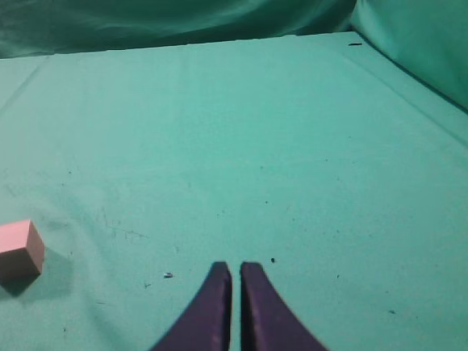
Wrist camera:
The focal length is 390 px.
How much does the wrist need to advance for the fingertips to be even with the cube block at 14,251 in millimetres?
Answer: 117 millimetres
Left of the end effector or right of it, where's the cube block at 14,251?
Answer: left
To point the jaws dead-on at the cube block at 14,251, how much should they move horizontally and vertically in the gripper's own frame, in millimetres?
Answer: left: 137 millimetres and down: 74 millimetres
